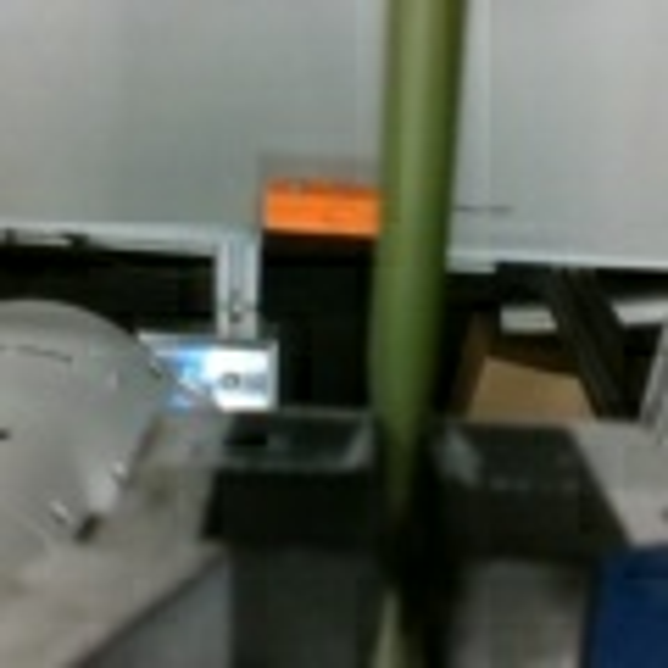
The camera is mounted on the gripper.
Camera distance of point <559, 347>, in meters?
1.231

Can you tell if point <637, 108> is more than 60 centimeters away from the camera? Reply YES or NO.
NO

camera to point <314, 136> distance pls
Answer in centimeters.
30.9

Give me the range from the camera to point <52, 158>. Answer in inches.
12.4

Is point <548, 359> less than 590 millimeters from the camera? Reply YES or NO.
NO

